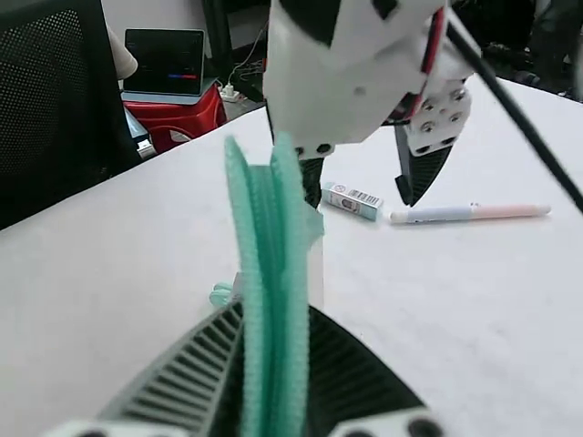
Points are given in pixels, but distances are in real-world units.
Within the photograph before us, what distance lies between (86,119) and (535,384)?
0.550m

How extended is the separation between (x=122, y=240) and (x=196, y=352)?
29.2cm

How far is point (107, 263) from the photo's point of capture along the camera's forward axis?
34.2 centimetres

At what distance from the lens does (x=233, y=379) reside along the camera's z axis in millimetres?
95

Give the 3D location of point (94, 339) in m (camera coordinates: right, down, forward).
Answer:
(-0.140, 0.084, 0.292)

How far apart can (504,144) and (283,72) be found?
37.2 centimetres

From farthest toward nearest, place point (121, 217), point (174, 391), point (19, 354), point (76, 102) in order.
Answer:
point (76, 102)
point (121, 217)
point (19, 354)
point (174, 391)

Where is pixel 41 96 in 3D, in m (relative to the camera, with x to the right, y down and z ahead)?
(-0.284, -0.139, 0.467)

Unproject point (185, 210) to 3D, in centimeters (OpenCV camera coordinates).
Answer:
(-9.9, -0.9, 38.1)

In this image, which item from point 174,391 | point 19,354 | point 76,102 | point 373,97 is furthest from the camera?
point 76,102

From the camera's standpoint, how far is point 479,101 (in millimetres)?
489

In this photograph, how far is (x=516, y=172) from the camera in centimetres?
39.5

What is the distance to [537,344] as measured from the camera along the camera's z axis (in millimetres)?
272

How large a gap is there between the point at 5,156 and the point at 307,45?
0.488 m

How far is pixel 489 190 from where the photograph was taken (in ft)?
1.243

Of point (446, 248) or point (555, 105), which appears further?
point (555, 105)

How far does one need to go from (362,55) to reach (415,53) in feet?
0.058

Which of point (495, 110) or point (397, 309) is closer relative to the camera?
point (397, 309)

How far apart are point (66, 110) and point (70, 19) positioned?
0.107m

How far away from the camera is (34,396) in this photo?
265mm

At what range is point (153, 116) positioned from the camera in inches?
44.60

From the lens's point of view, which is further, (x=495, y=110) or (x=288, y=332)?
(x=495, y=110)

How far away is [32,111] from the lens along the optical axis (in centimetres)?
46.9
